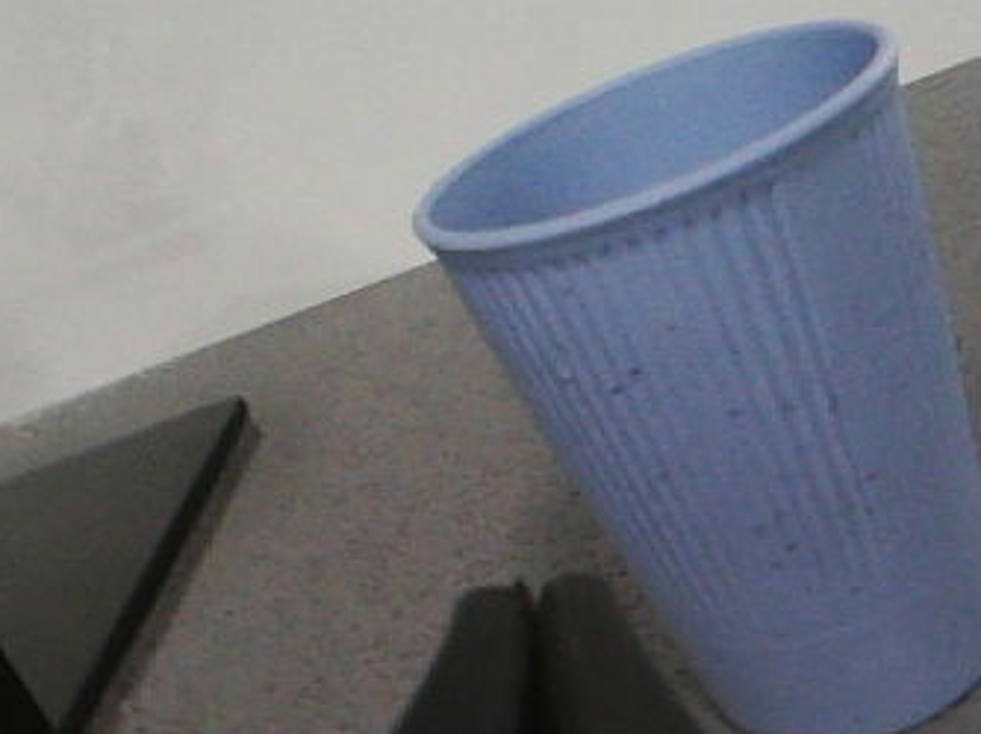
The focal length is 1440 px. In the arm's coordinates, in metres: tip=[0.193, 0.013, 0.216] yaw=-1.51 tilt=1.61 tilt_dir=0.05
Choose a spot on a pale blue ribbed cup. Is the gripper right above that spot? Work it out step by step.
Pale blue ribbed cup: pixel (726, 387)
Going straight down, the gripper lands: below the image
Error right in the image ≈ 0.020 m
Error up in the image ≈ 0.089 m
Image right, in the arm's axes = (cos(yaw), sin(yaw)) = (cos(-1.51), sin(-1.51)) = (0.061, -0.998)
Image up, in the arm's axes = (-sin(yaw), cos(yaw)) = (0.998, 0.061)
Move = error right * image right + error up * image up = 0.020 * (0.061, -0.998) + 0.089 * (0.998, 0.061) = (0.090, -0.015) m
Target = tip + move = (0.193, 0.013) + (0.090, -0.015) = (0.283, -0.002) m
Length of the move = sqrt(0.090^2 + (-0.015)^2) = 0.091 m
Lined up (within 0.02 m)? 0.091 >= 0.02, so no
